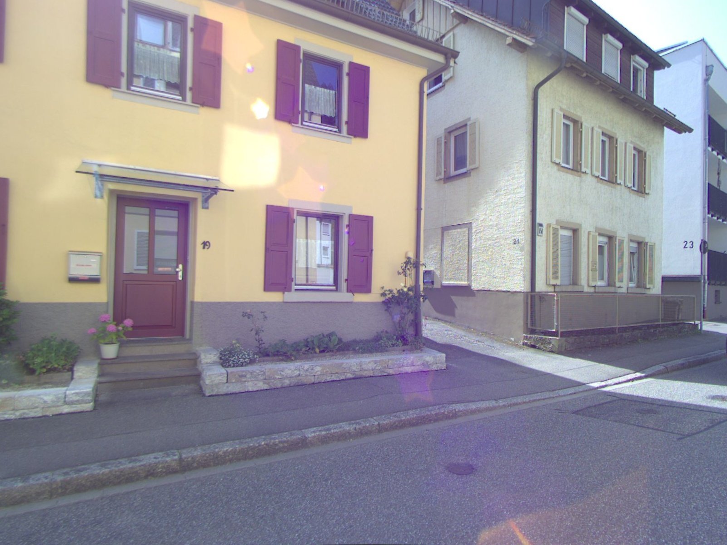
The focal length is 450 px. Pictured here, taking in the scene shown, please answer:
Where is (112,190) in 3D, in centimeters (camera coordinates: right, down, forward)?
(-369, -116, 666)

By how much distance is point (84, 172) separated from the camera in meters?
6.31

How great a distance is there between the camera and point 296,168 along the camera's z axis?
768 centimetres

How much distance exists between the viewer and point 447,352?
8.99m

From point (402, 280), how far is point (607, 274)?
787 cm

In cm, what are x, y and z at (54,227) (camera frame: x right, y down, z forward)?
(-413, -58, 608)

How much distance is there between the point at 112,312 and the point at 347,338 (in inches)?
147

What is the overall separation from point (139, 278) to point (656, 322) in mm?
13380

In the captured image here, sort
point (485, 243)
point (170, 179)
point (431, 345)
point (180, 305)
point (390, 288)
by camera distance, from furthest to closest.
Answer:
point (485, 243)
point (390, 288)
point (431, 345)
point (180, 305)
point (170, 179)

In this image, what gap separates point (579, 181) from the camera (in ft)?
39.3

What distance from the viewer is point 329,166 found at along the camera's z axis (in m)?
8.04

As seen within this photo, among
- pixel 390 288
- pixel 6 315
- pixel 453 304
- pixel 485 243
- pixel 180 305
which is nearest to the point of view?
pixel 6 315

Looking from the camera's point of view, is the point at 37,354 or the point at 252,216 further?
the point at 252,216

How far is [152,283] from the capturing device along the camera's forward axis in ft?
23.3

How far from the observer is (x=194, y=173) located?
268 inches

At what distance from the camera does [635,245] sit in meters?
14.4

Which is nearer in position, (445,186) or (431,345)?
(431,345)

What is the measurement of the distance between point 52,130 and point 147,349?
123 inches

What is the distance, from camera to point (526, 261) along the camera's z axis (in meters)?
10.5

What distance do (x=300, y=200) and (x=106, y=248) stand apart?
3.02 metres

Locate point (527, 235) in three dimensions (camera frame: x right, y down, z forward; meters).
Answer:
(3.91, -0.84, 10.56)

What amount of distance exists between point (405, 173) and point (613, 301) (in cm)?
657

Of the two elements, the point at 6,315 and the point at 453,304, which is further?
the point at 453,304
